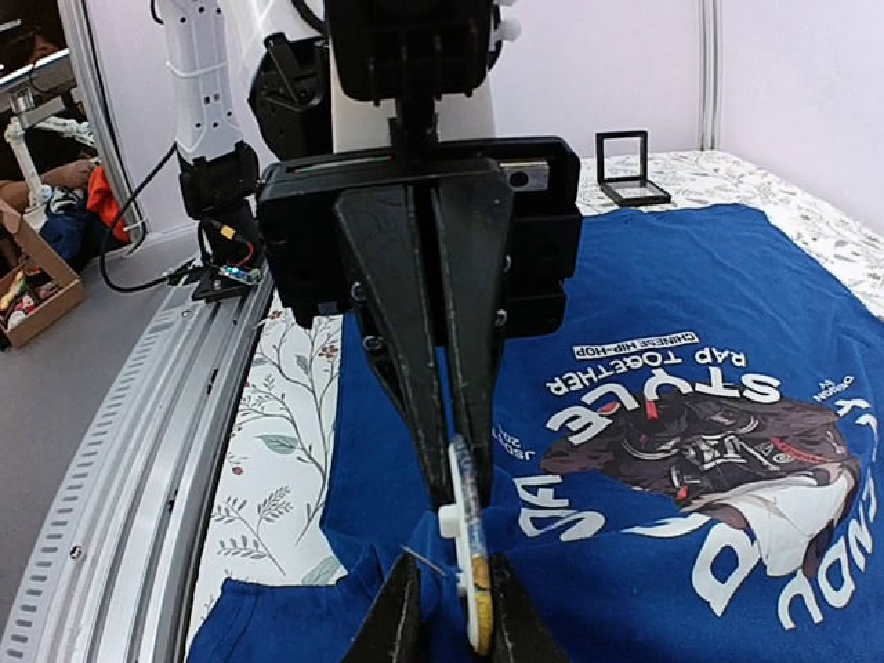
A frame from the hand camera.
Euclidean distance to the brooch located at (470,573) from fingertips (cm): 2
